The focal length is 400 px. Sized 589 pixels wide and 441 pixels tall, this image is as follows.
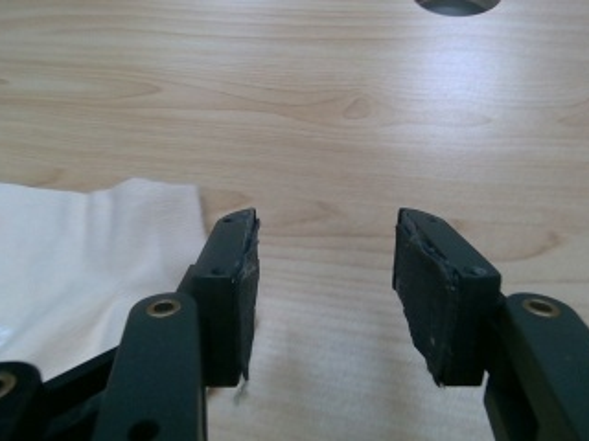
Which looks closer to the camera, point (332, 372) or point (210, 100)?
point (332, 372)

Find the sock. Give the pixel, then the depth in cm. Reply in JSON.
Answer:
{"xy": [45, 276], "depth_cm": 15.4}

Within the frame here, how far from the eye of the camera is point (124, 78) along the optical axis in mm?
221

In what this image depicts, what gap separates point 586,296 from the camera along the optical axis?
130mm

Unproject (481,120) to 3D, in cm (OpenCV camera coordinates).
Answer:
(8.3, -4.4, 17.6)

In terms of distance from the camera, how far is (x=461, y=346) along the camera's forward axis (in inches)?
2.93

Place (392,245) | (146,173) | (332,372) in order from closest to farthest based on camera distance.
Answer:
(332,372)
(392,245)
(146,173)

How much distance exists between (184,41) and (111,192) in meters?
0.121

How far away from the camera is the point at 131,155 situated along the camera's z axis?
187mm

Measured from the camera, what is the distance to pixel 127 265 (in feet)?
0.505

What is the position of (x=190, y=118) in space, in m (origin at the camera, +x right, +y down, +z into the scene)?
(-0.051, -0.050, 0.197)

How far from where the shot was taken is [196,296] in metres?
0.072

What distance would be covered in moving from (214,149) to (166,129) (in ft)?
0.098

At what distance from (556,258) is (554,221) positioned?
0.015m

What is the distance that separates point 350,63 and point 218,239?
0.155 m

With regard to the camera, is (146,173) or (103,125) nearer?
(146,173)

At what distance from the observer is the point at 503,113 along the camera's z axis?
17.7 cm

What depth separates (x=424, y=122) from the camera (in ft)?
0.587
